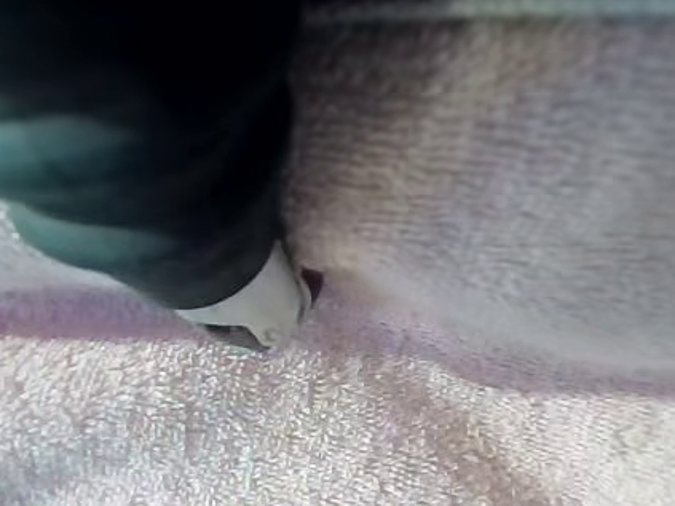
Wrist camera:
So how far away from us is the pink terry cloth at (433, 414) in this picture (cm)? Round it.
10 cm from the camera.

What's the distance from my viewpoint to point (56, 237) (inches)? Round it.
3 in.

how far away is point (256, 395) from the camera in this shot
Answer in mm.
95 mm or so.

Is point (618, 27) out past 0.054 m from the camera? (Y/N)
Y

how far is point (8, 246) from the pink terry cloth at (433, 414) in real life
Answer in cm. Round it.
About 9 cm apart.

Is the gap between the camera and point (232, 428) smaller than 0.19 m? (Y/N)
Y

